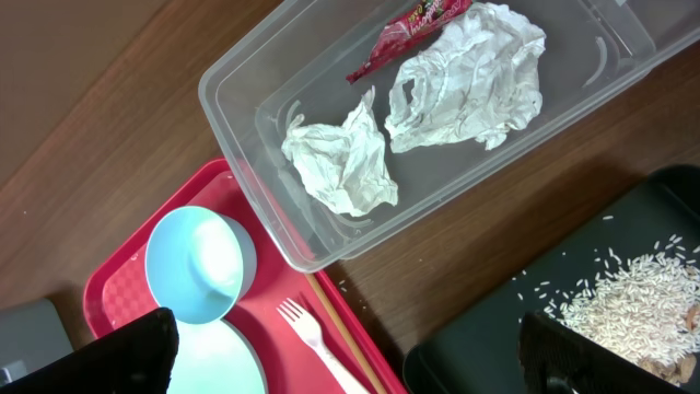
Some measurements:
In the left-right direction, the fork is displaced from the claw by five centimetres to the left.
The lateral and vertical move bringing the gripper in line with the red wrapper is five centimetres to the right and eight centimetres up.
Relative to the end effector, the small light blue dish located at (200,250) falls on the left.
